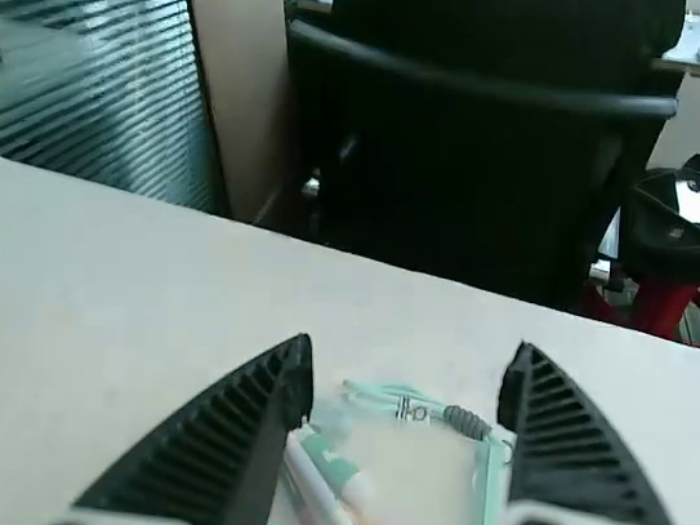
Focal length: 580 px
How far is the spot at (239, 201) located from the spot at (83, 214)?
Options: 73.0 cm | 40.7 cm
73.0 cm
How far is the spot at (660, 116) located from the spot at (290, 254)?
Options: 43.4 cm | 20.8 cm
43.4 cm
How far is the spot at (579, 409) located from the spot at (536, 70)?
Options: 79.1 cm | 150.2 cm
79.1 cm
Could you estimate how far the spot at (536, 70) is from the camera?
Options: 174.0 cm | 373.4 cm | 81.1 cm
81.1 cm
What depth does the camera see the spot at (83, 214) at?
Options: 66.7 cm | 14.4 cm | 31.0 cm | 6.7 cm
66.7 cm
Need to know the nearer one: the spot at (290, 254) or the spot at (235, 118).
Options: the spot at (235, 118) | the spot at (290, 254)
the spot at (290, 254)
